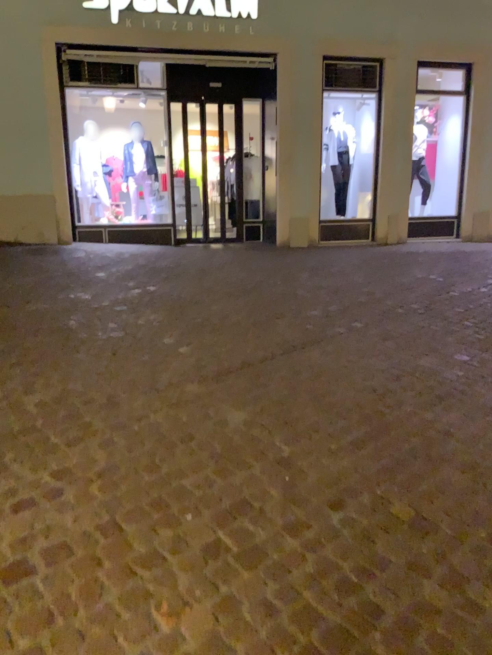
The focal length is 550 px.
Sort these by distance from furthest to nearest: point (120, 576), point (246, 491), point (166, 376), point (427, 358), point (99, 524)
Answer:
point (427, 358) > point (166, 376) > point (246, 491) > point (99, 524) > point (120, 576)

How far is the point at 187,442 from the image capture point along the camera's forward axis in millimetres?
2566

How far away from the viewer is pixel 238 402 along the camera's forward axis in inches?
118

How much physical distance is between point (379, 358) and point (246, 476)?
1647 mm

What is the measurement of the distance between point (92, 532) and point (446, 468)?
1557 mm

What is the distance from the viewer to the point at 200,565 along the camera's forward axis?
185 cm

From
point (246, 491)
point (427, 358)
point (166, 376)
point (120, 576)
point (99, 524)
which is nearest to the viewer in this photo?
point (120, 576)

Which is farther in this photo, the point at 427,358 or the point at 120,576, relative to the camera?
the point at 427,358

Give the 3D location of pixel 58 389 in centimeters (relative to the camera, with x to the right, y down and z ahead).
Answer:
(-102, 38, 300)

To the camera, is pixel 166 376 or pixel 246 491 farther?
pixel 166 376

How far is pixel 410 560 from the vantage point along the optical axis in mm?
1927

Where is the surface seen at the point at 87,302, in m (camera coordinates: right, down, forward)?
(-1.30, -0.15, 4.50)

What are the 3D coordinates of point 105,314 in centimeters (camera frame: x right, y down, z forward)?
(-108, -4, 422)

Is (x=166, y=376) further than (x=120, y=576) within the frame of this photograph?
Yes

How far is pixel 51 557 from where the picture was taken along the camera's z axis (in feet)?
6.02

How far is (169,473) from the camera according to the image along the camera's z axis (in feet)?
7.61

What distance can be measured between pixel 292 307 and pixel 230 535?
2.81 meters

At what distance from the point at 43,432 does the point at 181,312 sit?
1956 millimetres

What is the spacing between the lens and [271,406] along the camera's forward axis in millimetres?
2957

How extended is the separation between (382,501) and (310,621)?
70 centimetres

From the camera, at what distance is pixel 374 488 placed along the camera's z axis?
2303 millimetres

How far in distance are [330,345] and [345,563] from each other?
81.3 inches

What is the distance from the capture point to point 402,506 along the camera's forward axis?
86.6 inches
